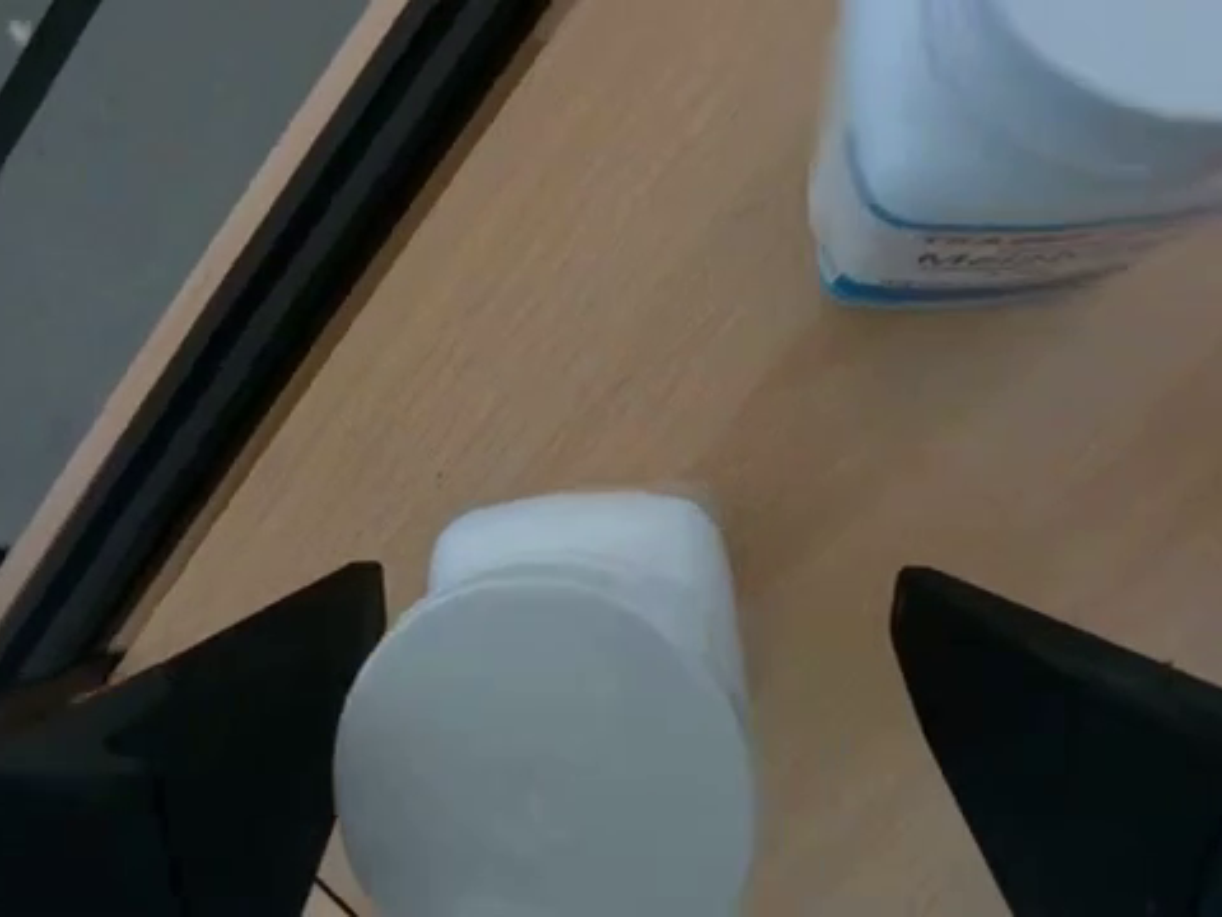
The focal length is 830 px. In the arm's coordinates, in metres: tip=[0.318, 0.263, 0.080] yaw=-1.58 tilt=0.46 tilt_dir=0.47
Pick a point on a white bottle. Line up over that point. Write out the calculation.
White bottle: at (563, 689)
Where the gripper would land: (657, 610)
Error right in the image ≈ -0.002 m
Error up in the image ≈ -0.002 m
Image right, in the arm's axes = (cos(yaw), sin(yaw)) = (cos(-1.58), sin(-1.58)) = (-0.009, -1.000)
Image up, in the arm's axes = (-sin(yaw), cos(yaw)) = (1.000, -0.009)
Move = error right * image right + error up * image up = -0.002 * (-0.009, -1.000) + (-0.002) * (1.000, -0.009) = (-0.002, 0.002) m
New position = tip + move = (0.318, 0.263) + (-0.002, 0.002) = (0.316, 0.265) m
Distance to move = sqrt((-0.002)^2 + 0.002^2) = 0.003 m
Lined up before the move (within 0.02 m)? 0.003 < 0.02, so yes
